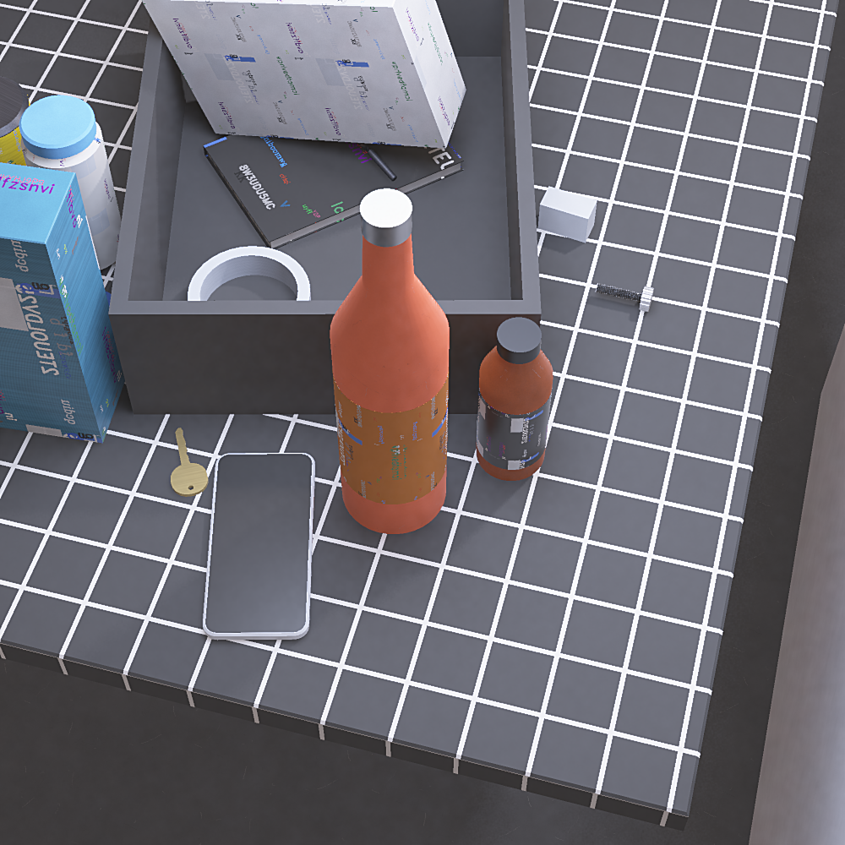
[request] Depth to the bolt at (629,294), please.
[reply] 127.5 centimetres
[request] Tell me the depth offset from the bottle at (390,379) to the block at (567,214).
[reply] 29.2 centimetres
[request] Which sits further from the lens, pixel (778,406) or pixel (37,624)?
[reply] pixel (778,406)
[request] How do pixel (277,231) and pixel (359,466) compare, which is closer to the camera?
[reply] pixel (359,466)
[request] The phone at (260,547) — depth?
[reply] 114.7 centimetres
